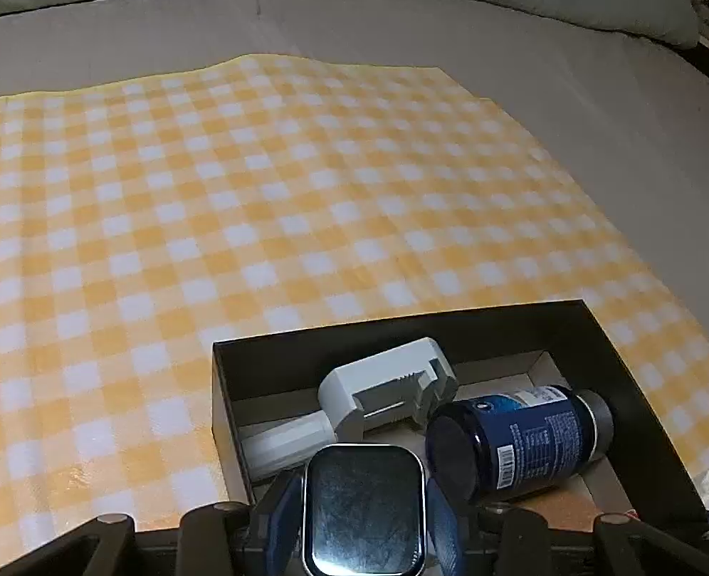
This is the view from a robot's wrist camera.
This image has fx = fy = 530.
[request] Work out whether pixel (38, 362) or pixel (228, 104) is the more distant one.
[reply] My answer is pixel (228, 104).
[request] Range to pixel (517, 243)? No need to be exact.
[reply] Pixel (517, 243) sits about 44 cm away.
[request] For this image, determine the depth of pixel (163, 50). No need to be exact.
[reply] Maybe 58 cm.
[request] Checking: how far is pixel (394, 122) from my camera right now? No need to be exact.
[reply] The depth is 54 cm.
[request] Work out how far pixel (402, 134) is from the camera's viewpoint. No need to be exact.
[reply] Looks like 52 cm.
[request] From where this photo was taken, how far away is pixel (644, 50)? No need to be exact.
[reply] 115 cm or so.
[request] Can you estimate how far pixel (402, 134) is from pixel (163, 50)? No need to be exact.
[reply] I get 32 cm.
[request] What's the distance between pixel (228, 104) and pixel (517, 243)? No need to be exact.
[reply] approx 30 cm
